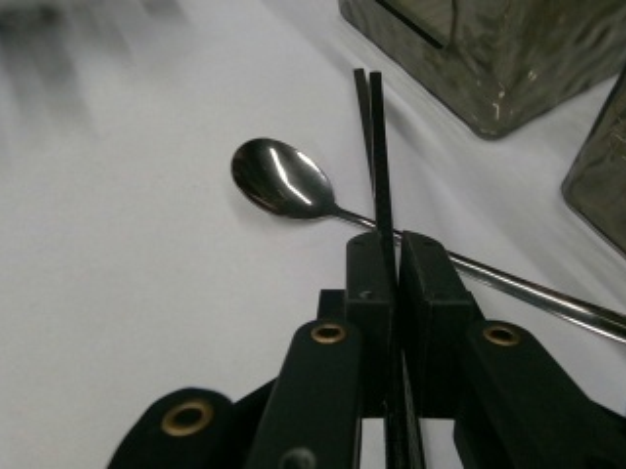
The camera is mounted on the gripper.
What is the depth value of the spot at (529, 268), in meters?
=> I'd say 0.164m.
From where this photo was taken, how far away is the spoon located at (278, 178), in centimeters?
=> That's 19.7cm.
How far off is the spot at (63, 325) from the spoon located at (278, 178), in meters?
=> Best guess: 0.112m.
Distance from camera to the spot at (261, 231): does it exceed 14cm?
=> yes
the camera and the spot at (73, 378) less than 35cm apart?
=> yes
